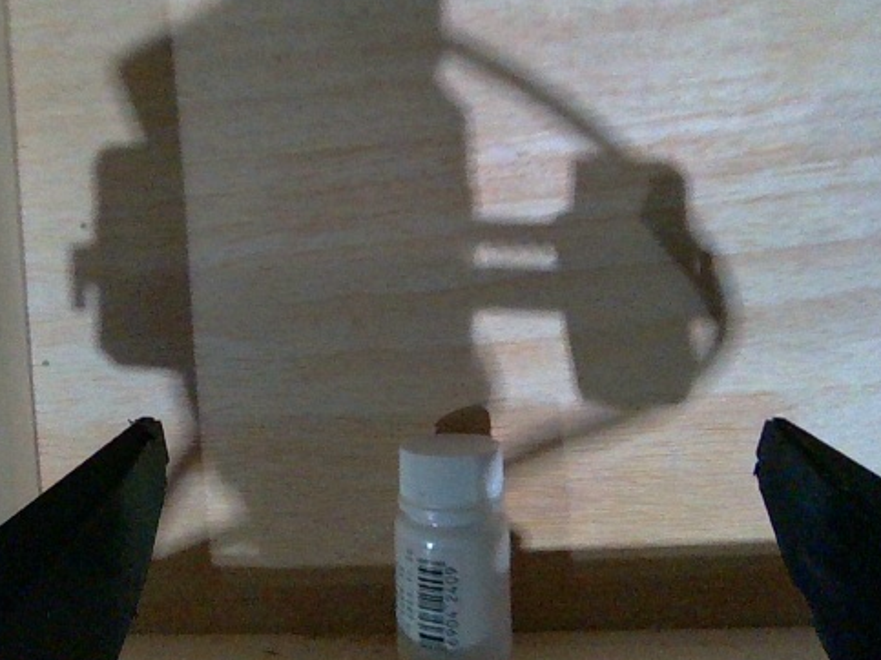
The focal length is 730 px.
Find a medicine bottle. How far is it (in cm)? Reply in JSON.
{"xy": [453, 540], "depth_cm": 17.5}
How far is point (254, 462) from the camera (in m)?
0.211
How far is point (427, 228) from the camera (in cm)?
19.9
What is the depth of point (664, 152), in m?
0.189
